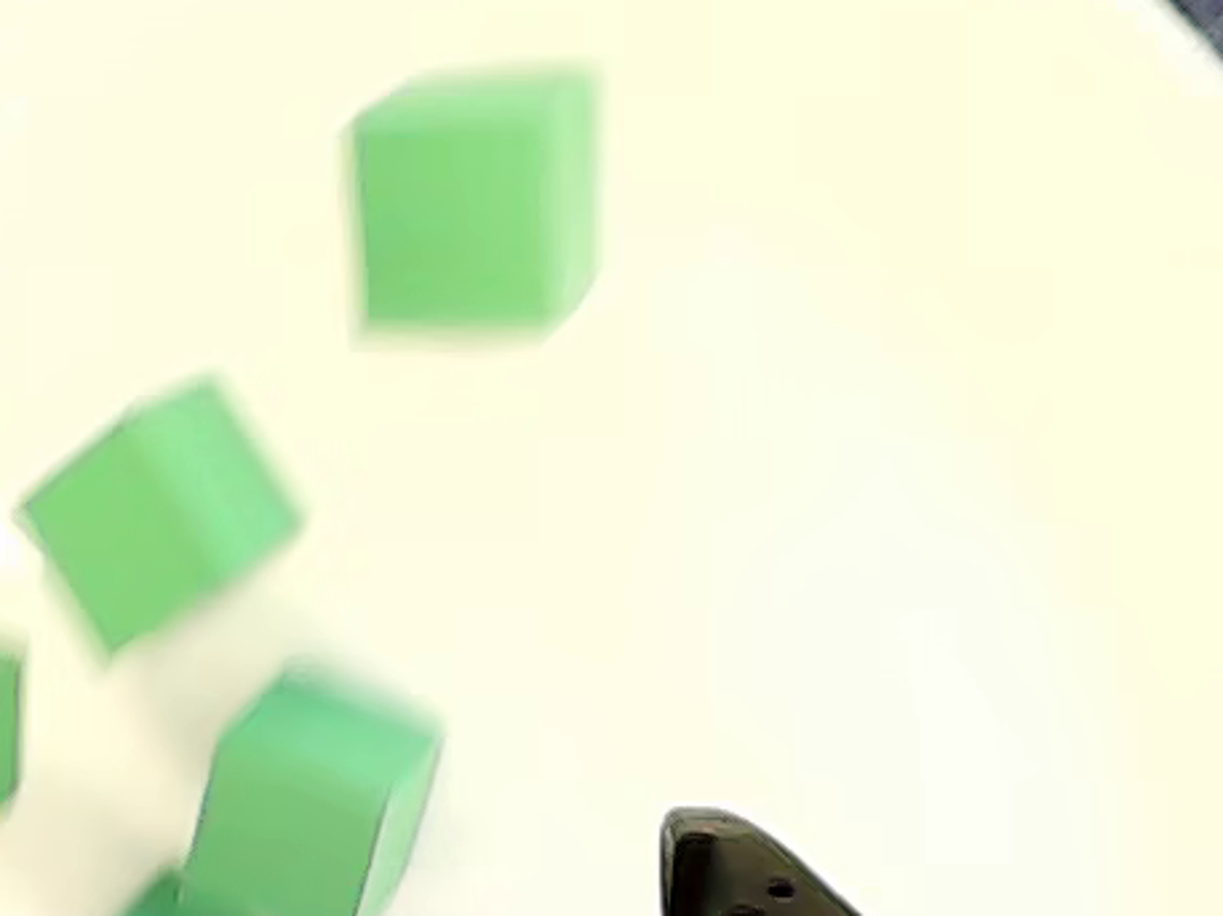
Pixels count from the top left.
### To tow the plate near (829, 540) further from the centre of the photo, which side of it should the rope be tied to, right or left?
right

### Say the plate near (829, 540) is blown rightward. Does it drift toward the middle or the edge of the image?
the edge

